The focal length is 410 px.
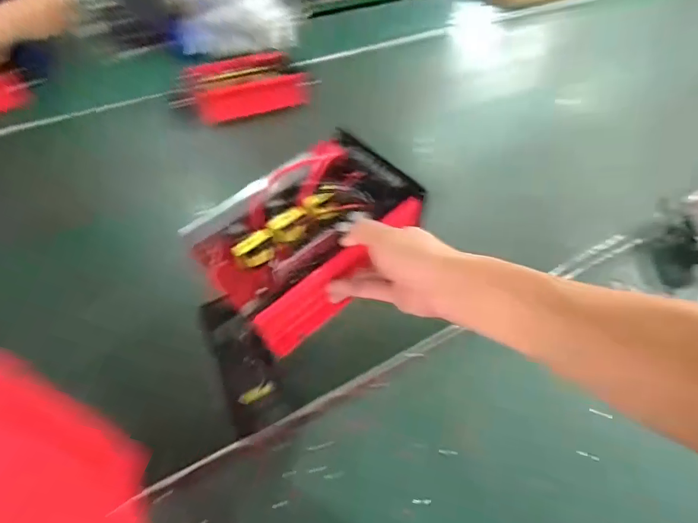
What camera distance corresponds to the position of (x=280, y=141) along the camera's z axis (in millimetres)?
904

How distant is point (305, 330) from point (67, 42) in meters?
0.921

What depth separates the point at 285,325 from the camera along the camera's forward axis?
15.50 inches

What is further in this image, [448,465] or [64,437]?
[448,465]

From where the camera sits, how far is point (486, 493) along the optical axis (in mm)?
388

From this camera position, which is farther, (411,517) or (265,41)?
(265,41)

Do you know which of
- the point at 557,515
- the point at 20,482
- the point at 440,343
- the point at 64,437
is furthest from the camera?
the point at 440,343

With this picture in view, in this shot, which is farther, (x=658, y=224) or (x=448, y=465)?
(x=658, y=224)

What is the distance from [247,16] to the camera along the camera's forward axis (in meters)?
0.937

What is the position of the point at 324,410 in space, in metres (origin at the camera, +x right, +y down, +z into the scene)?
(-0.026, 0.156, 0.434)

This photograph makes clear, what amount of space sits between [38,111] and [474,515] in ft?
3.555

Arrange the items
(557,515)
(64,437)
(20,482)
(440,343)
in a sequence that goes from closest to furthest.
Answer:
(20,482), (64,437), (557,515), (440,343)

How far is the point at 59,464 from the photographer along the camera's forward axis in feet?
0.897

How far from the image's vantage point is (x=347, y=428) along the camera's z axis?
1.361 feet

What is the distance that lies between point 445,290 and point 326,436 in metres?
0.194

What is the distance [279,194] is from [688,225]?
572mm

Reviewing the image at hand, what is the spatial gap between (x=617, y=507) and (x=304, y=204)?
0.405 meters

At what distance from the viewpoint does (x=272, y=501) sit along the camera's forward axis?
376 mm

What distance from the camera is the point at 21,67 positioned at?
0.827 metres

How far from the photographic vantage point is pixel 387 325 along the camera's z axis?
54.7 cm

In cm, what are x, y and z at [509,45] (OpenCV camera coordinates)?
(57.4, -77.3, 148.3)

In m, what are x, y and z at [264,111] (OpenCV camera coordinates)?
(-0.175, -0.312, 0.861)

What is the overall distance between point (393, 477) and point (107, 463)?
24.6 centimetres
